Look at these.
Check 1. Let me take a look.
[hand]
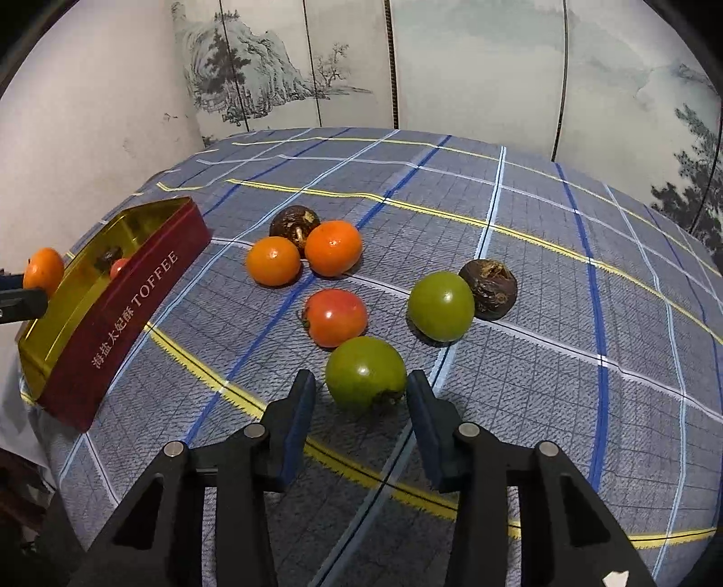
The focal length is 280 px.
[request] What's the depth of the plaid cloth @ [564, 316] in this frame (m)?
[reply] 0.153m
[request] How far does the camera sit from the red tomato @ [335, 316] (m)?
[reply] 0.141m
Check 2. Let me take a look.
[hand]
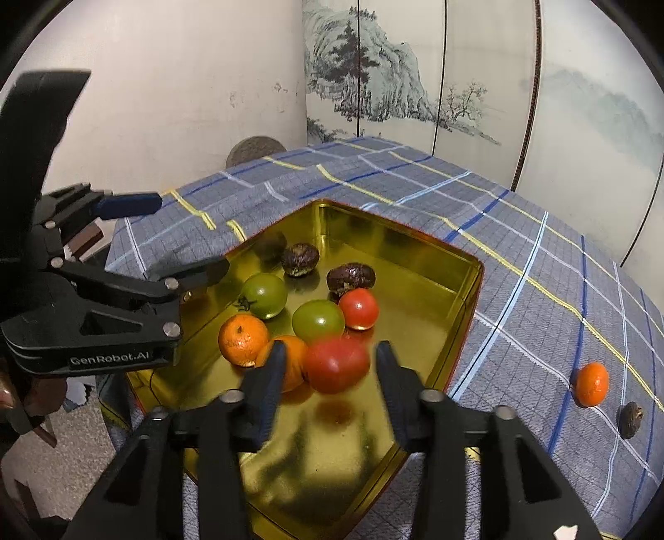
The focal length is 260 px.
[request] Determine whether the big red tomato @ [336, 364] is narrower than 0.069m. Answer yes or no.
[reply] Yes
